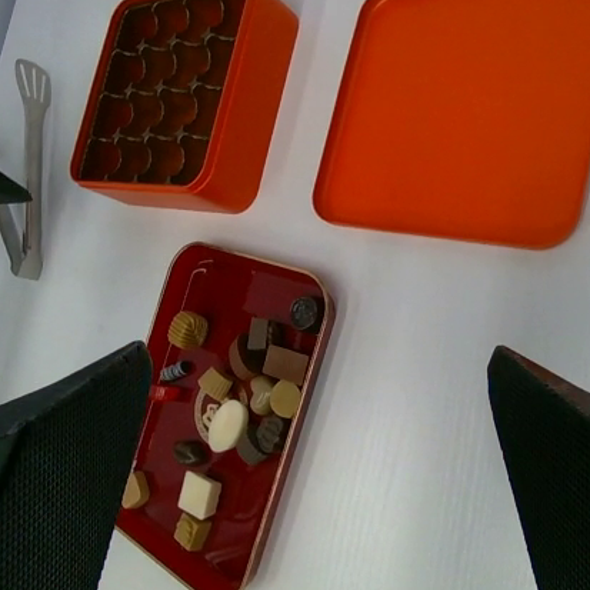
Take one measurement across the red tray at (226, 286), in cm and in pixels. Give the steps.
Actual span ≈ 23.8 cm
Edges: (167, 571), (261, 260)
Span in the image = √((261 - 167)² + (571 - 260)²) = 325 px
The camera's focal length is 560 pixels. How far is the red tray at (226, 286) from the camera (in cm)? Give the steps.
Distance = focal length × actual span / span in the image = 560 × 23.8 / 325 = 41.0 cm
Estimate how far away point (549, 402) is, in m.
0.11
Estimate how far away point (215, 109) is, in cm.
43.6
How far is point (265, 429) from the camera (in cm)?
38.4
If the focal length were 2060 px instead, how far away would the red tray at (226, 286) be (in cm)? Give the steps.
Distance = focal length × actual span / span in the image = 2060 × 23.8 / 325 = 150.9 cm
